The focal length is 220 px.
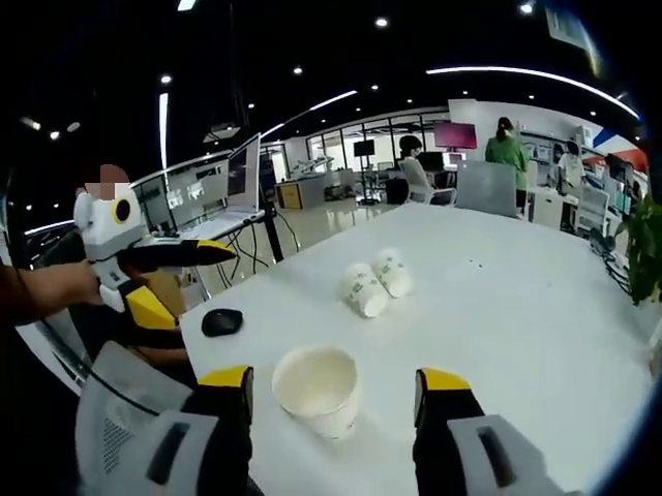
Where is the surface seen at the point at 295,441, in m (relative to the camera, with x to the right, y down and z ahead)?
(-0.043, 0.205, 0.188)

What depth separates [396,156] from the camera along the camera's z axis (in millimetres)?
4859

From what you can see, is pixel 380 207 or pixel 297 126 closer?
pixel 380 207

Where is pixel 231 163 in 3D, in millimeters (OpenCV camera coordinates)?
(-409, -409, 745)

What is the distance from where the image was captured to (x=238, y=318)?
40.0cm

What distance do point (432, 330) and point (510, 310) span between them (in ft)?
0.564

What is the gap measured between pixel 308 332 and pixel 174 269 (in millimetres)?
241

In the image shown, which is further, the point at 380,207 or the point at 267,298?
the point at 380,207

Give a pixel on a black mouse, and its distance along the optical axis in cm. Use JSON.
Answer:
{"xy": [221, 322], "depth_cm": 38.4}

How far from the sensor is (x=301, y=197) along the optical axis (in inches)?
185.82

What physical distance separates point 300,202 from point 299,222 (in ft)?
3.220

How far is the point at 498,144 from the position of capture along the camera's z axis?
4.815ft

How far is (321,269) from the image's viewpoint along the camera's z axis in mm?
574

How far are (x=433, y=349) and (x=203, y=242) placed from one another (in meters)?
0.340

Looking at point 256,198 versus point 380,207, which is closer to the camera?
point 256,198

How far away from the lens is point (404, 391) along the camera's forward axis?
0.760ft

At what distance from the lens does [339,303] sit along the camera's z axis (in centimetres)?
42.6

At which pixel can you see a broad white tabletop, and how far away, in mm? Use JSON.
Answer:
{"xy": [517, 299], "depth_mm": 319}

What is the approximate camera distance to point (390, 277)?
1.299 feet
